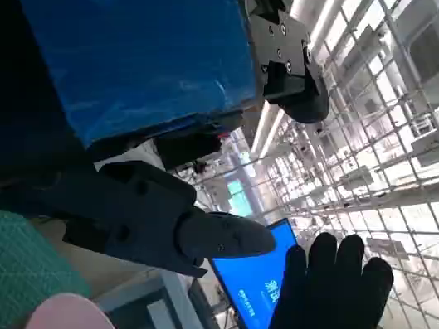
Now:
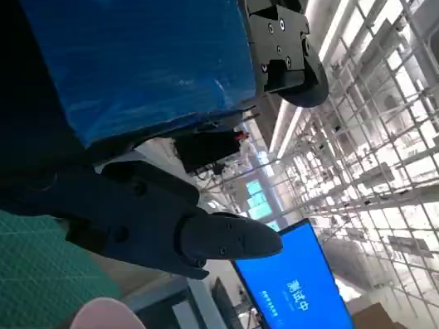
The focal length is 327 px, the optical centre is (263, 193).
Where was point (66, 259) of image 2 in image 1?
[32, 255]
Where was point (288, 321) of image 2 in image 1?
[265, 320]
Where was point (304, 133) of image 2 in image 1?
[286, 135]
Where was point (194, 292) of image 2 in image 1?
[170, 291]
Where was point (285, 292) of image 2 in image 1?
[262, 291]
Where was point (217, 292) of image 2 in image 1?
[194, 292]
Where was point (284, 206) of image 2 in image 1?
[264, 207]
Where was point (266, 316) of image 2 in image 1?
[244, 316]
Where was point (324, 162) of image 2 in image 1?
[306, 164]
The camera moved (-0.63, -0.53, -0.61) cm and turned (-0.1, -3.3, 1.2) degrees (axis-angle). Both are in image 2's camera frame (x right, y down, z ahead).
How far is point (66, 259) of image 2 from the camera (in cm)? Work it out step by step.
Same point in image 1: (32, 255)
Lens distortion: small
Corrected for the turn = (32, 255) rotated by (0.1, 3.3, -1.2) degrees = (60, 257)
Parallax in x = 60 - 66 = -6 px, too small to triangulate
Depth by eye ≈ 47.4 cm
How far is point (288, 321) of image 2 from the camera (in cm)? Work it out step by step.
Same point in image 1: (265, 320)
Lens distortion: small
Corrected for the turn = (265, 320) rotated by (0.1, 3.3, -1.2) degrees = (287, 319)
Parallax in y = 319 - 321 = -2 px, too small to triangulate
Depth by eye ≈ 121.9 cm
